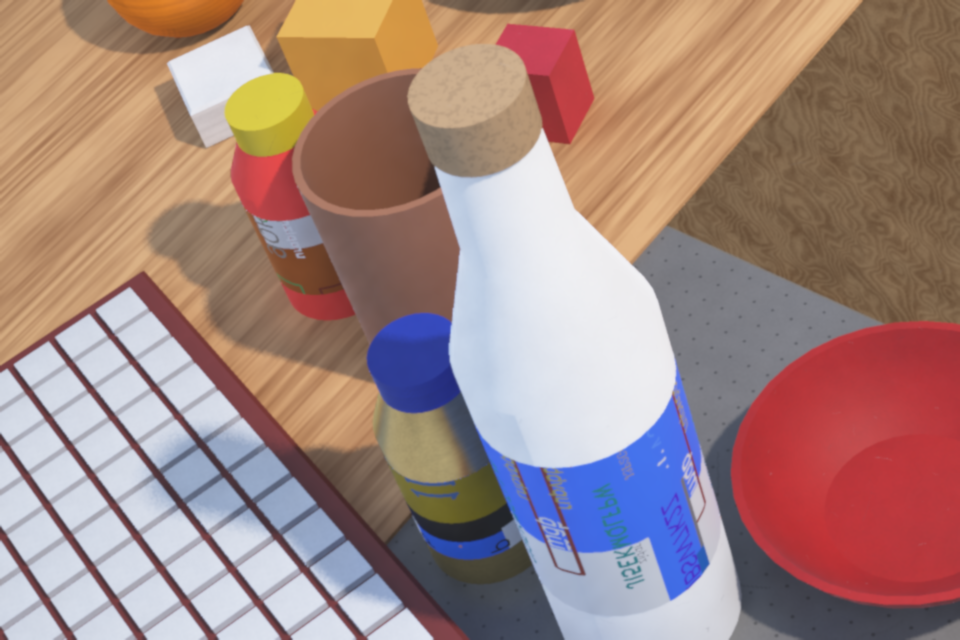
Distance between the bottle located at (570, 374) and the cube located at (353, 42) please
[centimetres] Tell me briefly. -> Estimated: 32.4 centimeters.
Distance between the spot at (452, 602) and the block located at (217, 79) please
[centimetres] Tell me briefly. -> Estimated: 28.9 centimeters.
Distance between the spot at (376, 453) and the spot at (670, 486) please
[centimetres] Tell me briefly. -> Estimated: 17.7 centimeters.
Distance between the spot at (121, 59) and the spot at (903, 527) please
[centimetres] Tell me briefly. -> Estimated: 45.1 centimeters.
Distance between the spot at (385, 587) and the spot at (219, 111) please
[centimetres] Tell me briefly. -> Estimated: 27.2 centimeters.
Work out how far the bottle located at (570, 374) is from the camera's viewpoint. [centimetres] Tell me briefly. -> The camera is 53.5 centimeters from the bottle located at (570, 374).
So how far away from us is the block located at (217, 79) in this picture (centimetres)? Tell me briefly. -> About 86.4 centimeters from the camera.
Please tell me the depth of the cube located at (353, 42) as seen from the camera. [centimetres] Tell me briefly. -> I'd estimate 82.3 centimeters.
